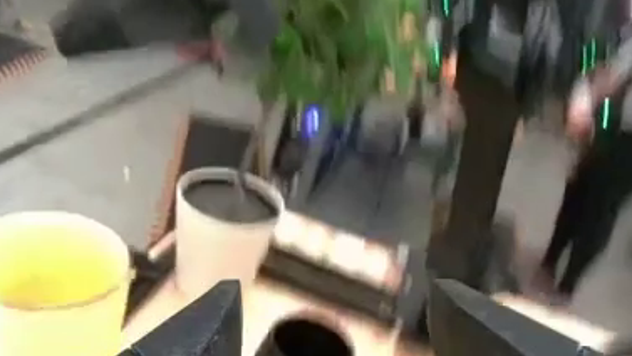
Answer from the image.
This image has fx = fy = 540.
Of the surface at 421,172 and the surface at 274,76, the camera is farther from the surface at 421,172.
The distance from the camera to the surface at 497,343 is 0.08 m.
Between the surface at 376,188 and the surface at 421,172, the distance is 0.48 m.
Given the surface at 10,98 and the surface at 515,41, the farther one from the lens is the surface at 10,98.
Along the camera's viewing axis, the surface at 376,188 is 2.77 m out.
